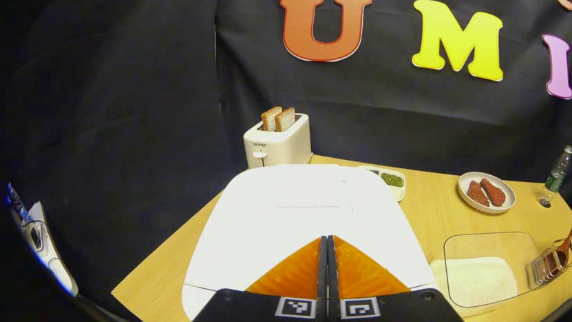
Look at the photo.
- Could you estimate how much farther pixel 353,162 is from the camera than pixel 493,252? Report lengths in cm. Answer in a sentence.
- How much farther pixel 353,162 is than pixel 493,252 from the camera: 46.0 cm.
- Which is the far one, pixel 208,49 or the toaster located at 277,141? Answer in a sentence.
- Of pixel 208,49 and the toaster located at 277,141, the one sitting further away is pixel 208,49.
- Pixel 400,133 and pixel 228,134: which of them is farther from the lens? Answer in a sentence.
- Out of pixel 400,133 and pixel 228,134, the one further from the camera is pixel 228,134.
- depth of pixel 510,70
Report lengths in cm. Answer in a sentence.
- The camera is separated from pixel 510,70 by 36.3 cm.
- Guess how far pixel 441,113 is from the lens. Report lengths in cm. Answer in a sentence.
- The scene depth at pixel 441,113 is 56.0 cm.
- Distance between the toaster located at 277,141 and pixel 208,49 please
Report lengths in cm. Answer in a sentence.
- The vector from the toaster located at 277,141 to pixel 208,49 has a length of 51.9 cm.
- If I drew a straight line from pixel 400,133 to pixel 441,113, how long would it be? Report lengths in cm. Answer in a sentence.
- The direct distance between pixel 400,133 and pixel 441,113 works out to 16.4 cm.
